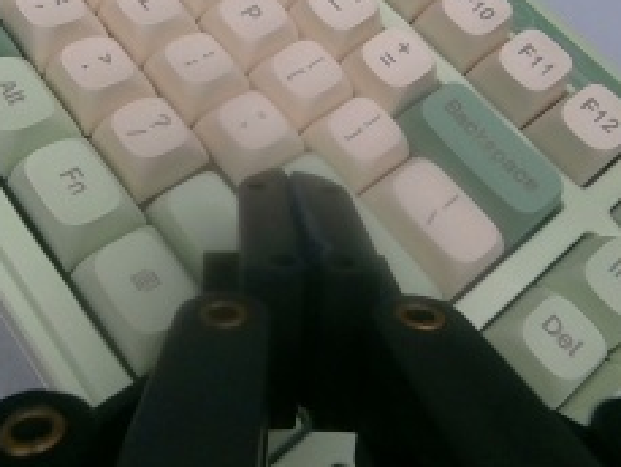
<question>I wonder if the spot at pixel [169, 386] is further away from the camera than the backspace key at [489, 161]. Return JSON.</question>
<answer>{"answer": false}</answer>
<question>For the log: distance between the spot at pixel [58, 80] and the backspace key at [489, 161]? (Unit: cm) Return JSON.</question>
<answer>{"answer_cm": 9.1}</answer>
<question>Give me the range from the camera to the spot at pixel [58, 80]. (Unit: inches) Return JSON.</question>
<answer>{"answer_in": 4.5}</answer>
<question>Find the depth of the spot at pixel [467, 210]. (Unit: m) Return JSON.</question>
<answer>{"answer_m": 0.123}</answer>
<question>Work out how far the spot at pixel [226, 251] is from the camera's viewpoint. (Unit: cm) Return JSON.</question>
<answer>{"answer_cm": 9.0}</answer>
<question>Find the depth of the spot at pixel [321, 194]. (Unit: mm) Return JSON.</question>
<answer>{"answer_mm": 93}</answer>
